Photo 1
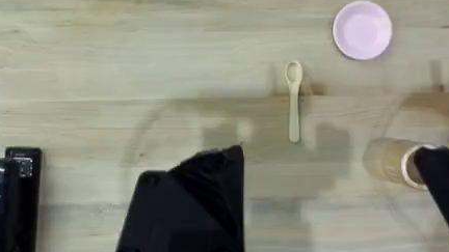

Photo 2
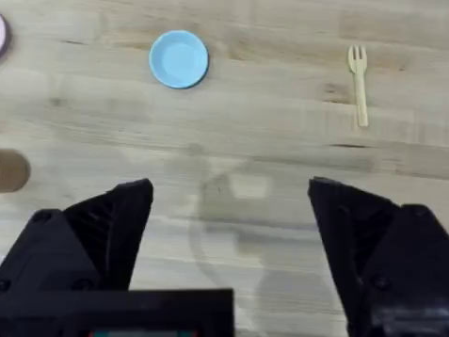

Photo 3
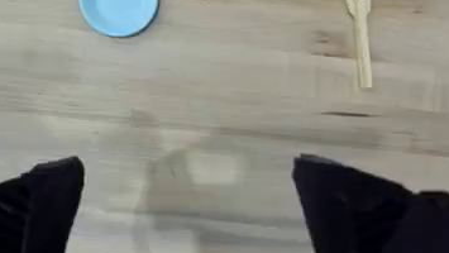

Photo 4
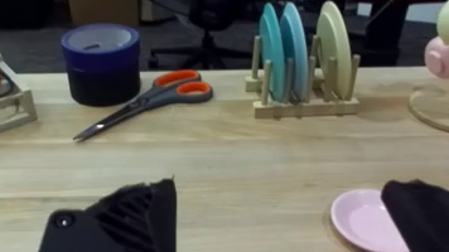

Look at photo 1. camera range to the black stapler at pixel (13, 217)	45.7 cm
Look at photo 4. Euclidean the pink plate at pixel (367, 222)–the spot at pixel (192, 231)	15.4 cm
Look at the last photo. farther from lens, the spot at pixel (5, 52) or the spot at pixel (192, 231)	The spot at pixel (5, 52)
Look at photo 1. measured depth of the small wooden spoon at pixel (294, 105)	50.4 cm
